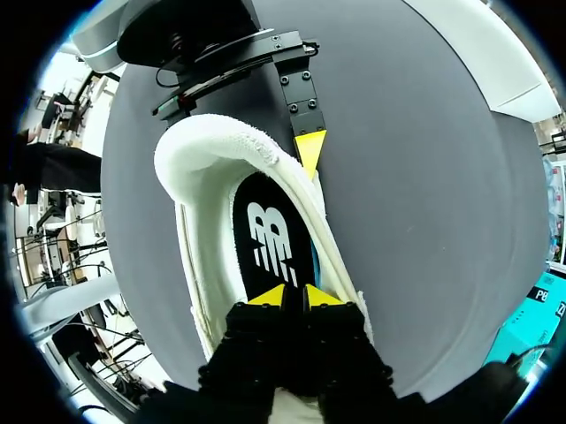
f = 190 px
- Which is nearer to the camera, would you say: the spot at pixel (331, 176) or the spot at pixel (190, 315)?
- The spot at pixel (331, 176).
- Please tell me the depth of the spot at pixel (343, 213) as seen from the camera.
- ~6.1 inches.
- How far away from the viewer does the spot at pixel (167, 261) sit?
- ~7.0 inches.
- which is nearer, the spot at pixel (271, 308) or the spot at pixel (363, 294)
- The spot at pixel (271, 308).
